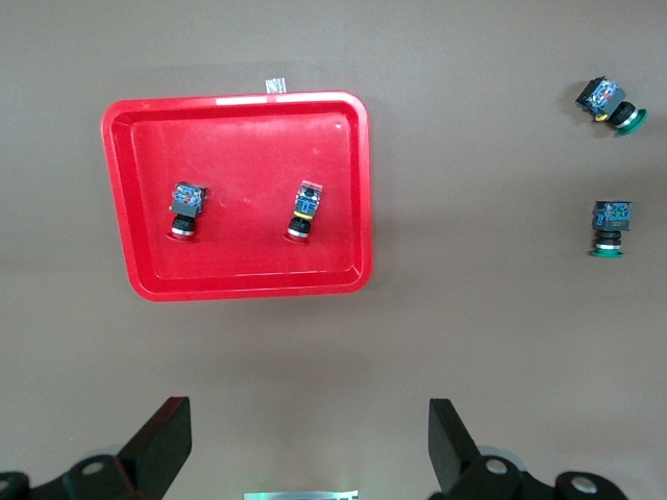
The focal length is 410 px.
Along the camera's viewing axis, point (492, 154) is 21.4 in out.
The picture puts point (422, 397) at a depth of 25.2 in.
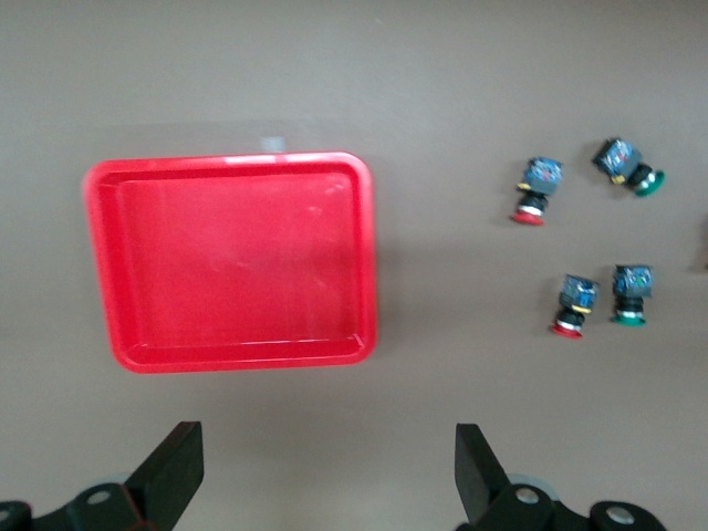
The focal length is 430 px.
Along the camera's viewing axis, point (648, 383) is 23.6 in out.
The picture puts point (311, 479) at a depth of 24.0 in.
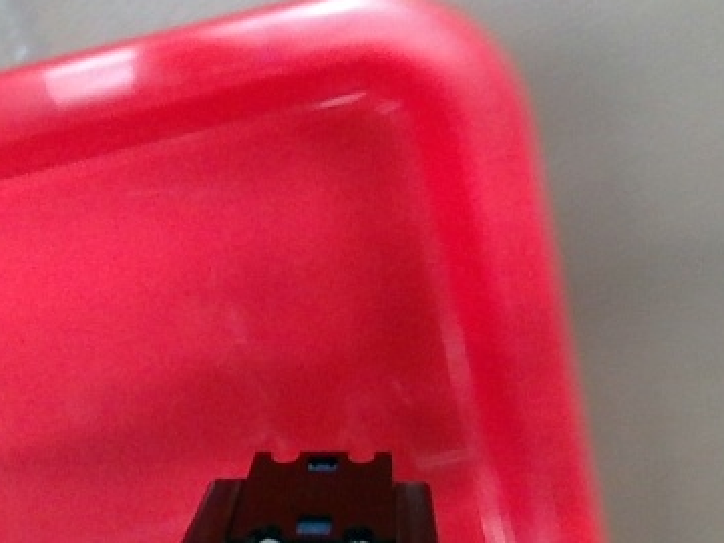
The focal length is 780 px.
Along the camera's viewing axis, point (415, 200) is 7.9 in out.
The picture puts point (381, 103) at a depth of 7.5 in.
